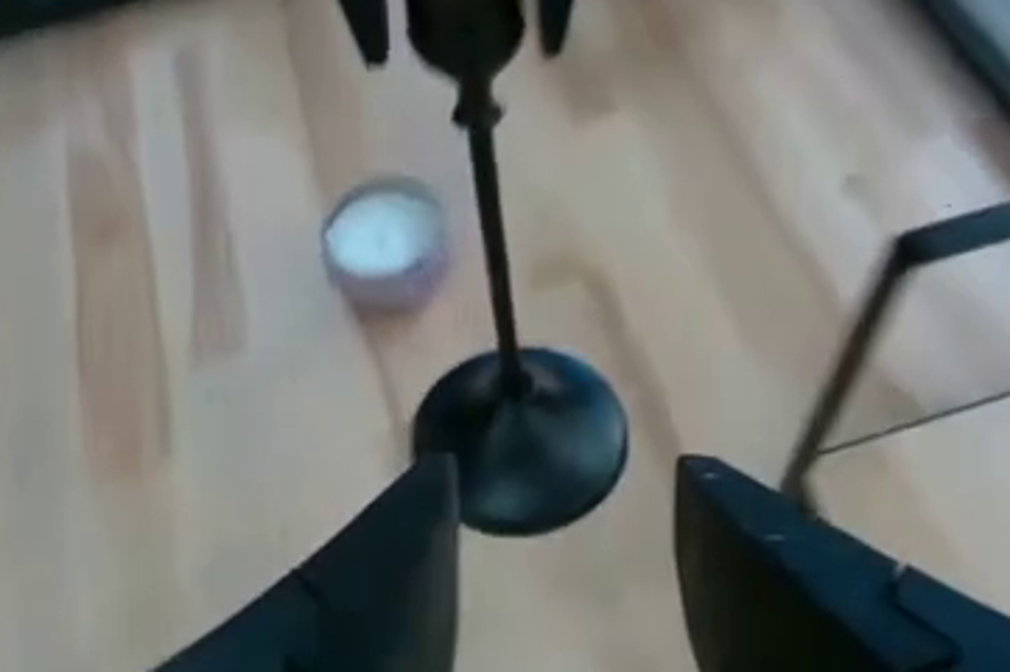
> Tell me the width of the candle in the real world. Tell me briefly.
5.8 cm
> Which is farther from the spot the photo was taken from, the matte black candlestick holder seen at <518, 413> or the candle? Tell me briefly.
Looks like the candle.
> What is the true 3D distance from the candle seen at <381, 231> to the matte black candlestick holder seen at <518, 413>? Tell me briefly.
Close to 20.0 cm.
